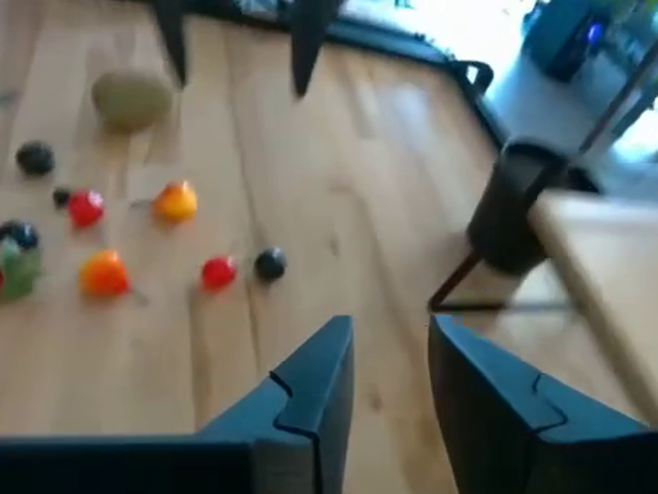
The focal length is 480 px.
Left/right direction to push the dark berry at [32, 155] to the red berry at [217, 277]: right.
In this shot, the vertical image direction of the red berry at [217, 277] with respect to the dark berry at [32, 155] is down.
